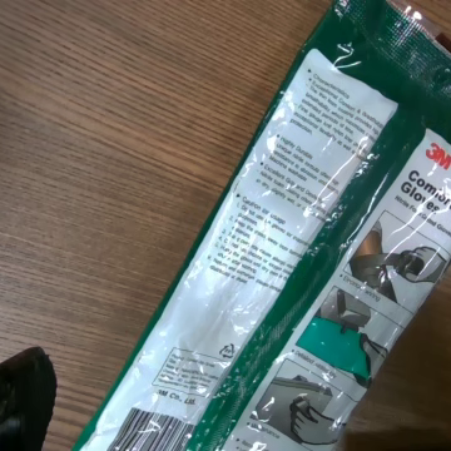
Turn this picture upside down. Is the packet located at x=378, y=162 then on the left or right of the barcode?
Answer: left
With the camera turning leftward, would whatever is at the centre of the current view leave the shot later or earlier than the barcode?
Answer: earlier
Sorting by position in the frame with the lowest in the image listed first, which of the packet located at x=378, y=162 or the barcode comes first?
Answer: the barcode
With pixel rows counted downward from the top edge, which has the smaller row number, the barcode or the packet located at x=378, y=162?
Answer: the packet
